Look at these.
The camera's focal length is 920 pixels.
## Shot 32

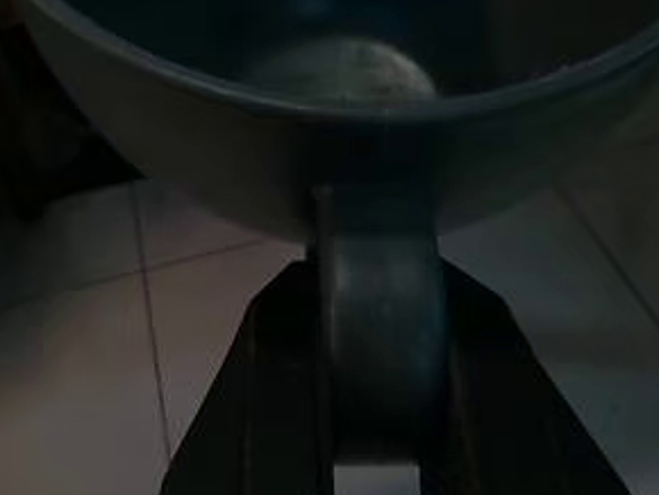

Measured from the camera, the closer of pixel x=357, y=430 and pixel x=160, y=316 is pixel x=357, y=430.
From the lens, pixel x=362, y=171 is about 85 millimetres away.
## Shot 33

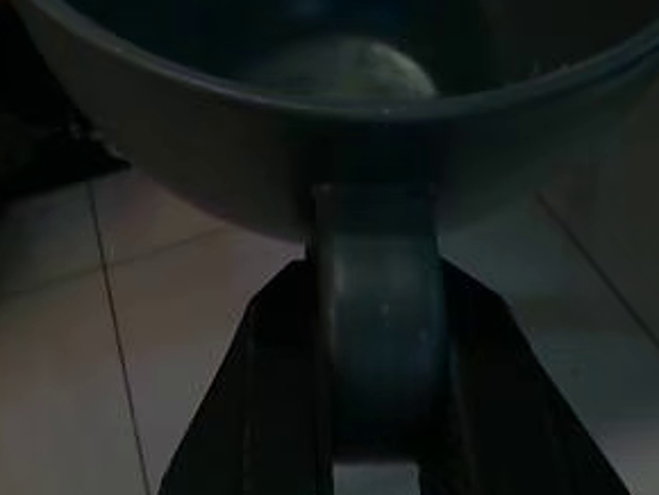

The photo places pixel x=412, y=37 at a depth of 166 millimetres.
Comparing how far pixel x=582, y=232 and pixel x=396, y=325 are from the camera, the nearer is pixel x=396, y=325.
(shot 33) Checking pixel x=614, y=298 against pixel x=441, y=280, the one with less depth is pixel x=441, y=280.
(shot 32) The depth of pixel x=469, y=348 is 88 millimetres.
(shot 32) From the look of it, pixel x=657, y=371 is 952 millimetres from the camera.
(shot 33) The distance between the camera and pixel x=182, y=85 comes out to 84 millimetres.
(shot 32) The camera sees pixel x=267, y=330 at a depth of 87 millimetres.
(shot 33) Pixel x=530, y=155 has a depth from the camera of 96 millimetres.
